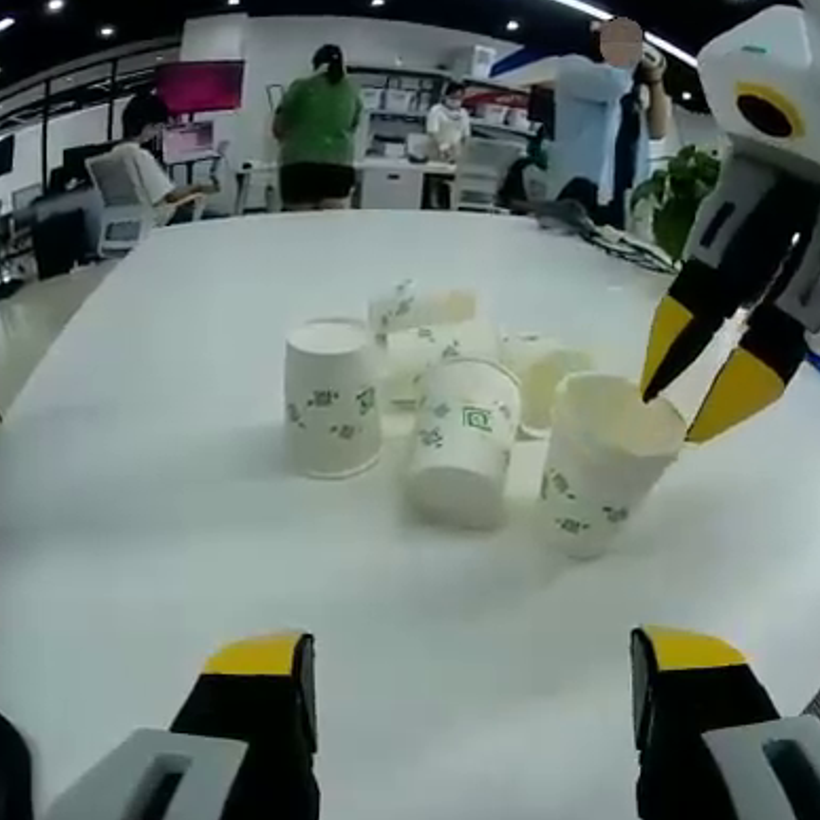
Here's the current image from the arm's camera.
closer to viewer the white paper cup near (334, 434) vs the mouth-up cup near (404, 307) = white paper cup
